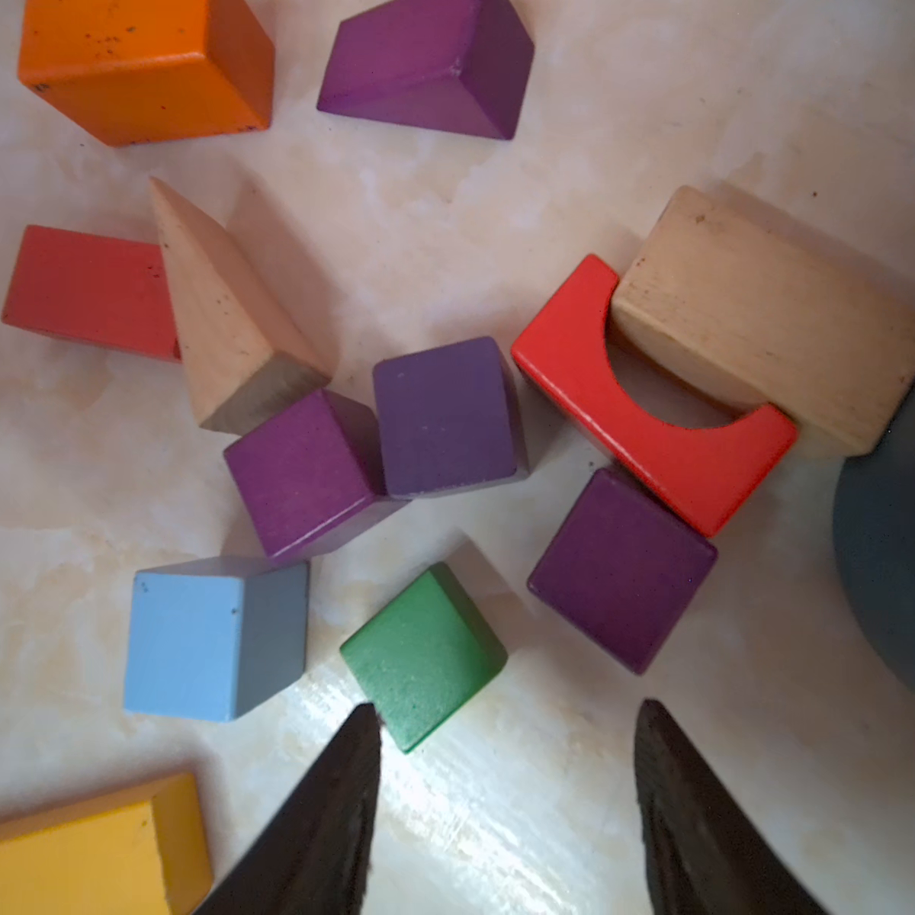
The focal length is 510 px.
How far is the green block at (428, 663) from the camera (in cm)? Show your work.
Physical size ≈ 2.9 cm
Edge pixels: (381, 610), (464, 704)
Apparent size = √((464 − 381)² + (704 − 610)²) = 125 px
Distance = focal length × physical size / apparent size = 510 × 2.9 / 125 = 11.8 cm
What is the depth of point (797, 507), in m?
0.130
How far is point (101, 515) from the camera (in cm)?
15.8
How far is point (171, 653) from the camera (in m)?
0.119
